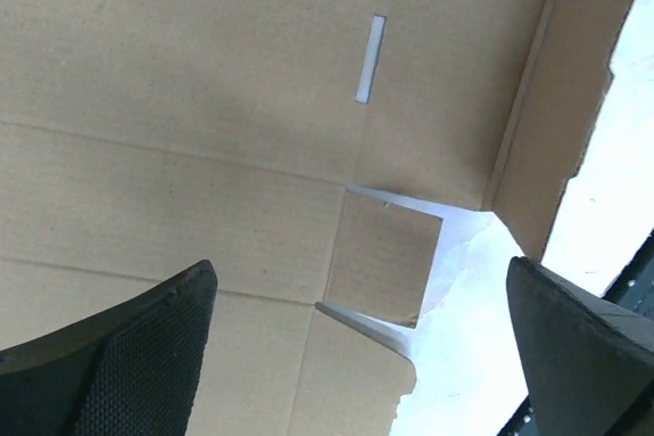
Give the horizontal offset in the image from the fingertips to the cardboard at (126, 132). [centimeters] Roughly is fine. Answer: 8 centimeters left.
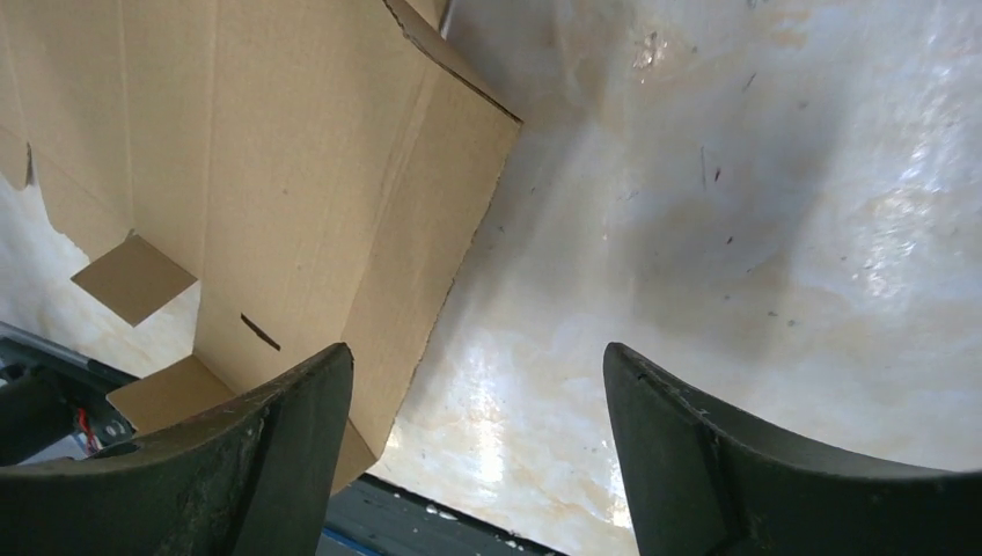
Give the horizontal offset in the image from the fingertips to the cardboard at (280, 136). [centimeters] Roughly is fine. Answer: 8 centimeters left.
